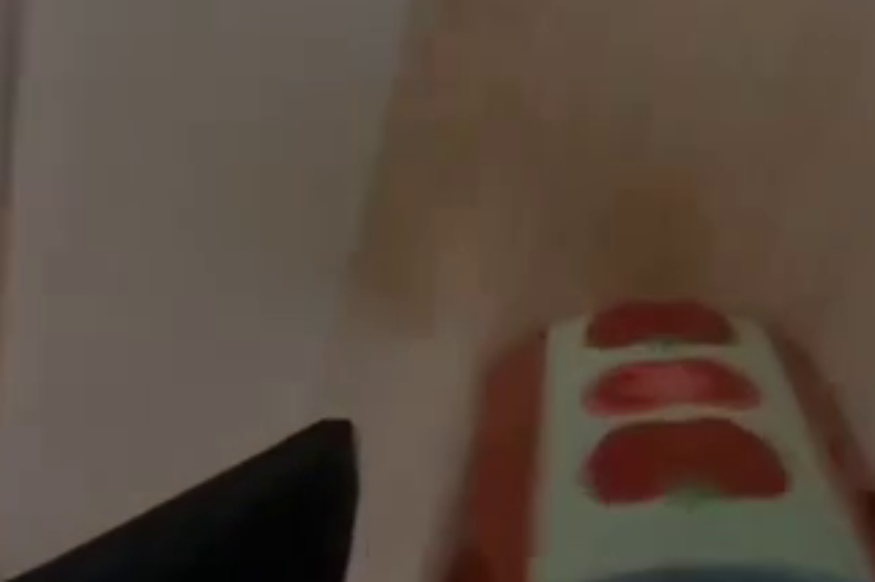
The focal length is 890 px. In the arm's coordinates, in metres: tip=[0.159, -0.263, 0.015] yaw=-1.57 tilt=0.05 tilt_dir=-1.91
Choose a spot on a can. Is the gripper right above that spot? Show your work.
Can: pixel (690, 553)
Where the gripper would land: (653, 469)
Offset right in the picture ≈ -0.001 m
Offset up in the picture ≈ 0.010 m, after correcting for the viewing angle (in raw pixels, the point is below the landing spot)
Picture right, in the arm's axes = (cos(yaw), sin(yaw)) = (cos(-1.57), sin(-1.57)) = (0.001, -1.000)
Picture up, in the arm's axes = (-sin(yaw), cos(yaw)) = (1.000, 0.001)
Move = offset right × picture right + offset up × picture up = -0.001 × (0.001, -1.000) + 0.010 × (1.000, 0.001) = (0.010, 0.001) m
New position = tip + move = (0.159, -0.263) + (0.010, 0.001) = (0.169, -0.262) m
Length of the move = √(0.010² + 0.001²) = 0.010 m
Lined up (within 0.02 m)? 0.010 < 0.02, so yes
